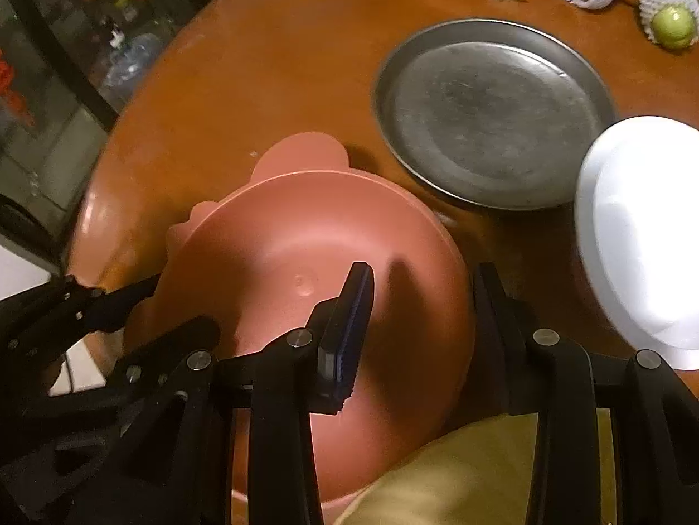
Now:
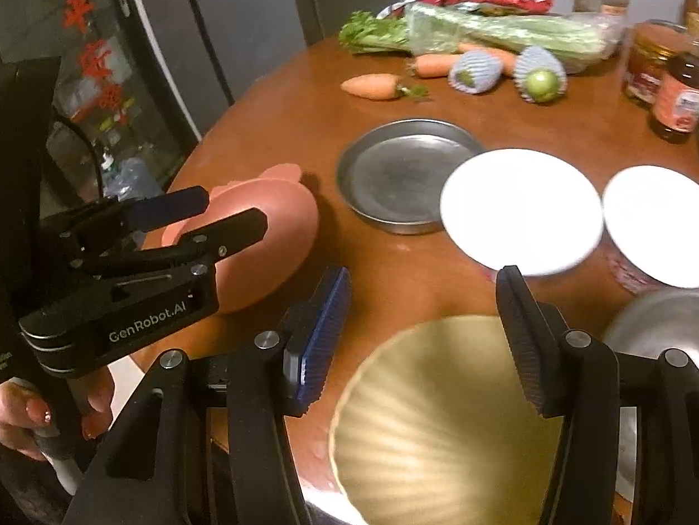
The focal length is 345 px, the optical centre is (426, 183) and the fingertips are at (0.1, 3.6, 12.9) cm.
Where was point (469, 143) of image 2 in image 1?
[585, 78]
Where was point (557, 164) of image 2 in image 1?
out of view
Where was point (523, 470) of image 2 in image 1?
out of view
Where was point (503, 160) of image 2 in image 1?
[662, 139]
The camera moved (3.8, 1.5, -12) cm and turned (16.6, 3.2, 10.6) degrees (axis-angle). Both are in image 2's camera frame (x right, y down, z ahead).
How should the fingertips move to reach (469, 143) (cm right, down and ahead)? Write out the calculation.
In image 1: (585, 78)
Lens distortion: too large to triangulate
Depth ≈ 33.2 cm
Right of the camera = (x − centre x) × depth ÷ focal length = (469 − 426) × 33.2 ÷ 345 = 4.1 cm
Down from the camera = (y − centre y) × depth ÷ focal length = (143 − 183) × 33.2 ÷ 345 = -3.8 cm
Offset = (right, down, depth) − fingertips = (4.1, -3.8, 33.2) − (0.1, 3.6, 12.9) = (4.0, -7.4, 20.3) cm
Between the fingers? no
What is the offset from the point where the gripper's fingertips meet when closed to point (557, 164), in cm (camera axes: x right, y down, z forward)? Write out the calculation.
In image 1: out of view, so can't triangulate
Depth ≈ 25.0 cm
Right of the camera ≈ 10.0 cm
Down from the camera ≈ -1.4 cm
Offset = (right, down, depth) − fingertips = (10.0, -1.4, 25.0) − (0.1, 3.6, 12.9) = (9.9, -5.0, 12.1) cm
Between the fingers? no
